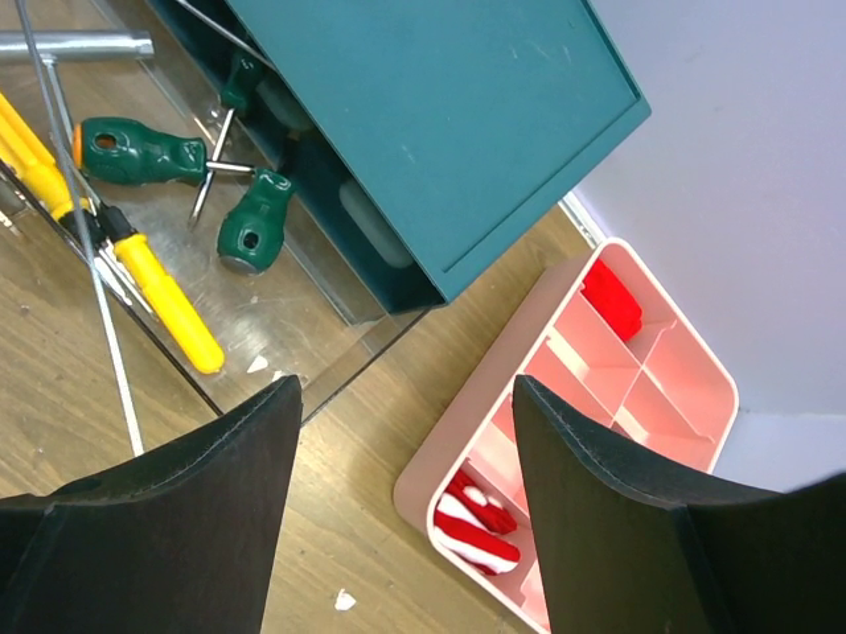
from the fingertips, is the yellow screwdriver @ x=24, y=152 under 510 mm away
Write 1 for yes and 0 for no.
1
